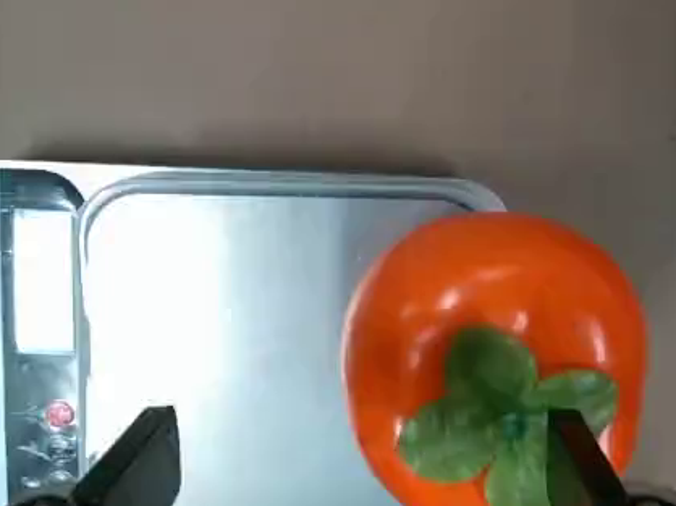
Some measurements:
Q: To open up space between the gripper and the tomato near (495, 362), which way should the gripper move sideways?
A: left
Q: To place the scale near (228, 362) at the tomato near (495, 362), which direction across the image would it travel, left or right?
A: right
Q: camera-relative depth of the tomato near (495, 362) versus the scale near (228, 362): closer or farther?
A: closer
